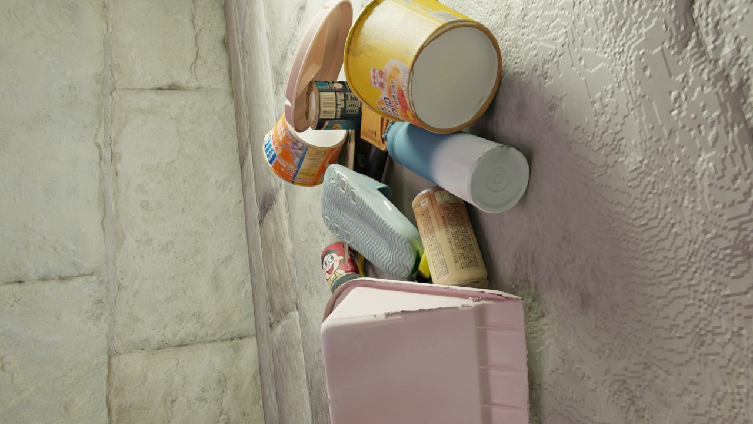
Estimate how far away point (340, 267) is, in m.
0.953
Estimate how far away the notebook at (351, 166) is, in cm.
94.1
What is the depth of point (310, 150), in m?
0.973
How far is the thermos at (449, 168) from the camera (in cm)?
58.2
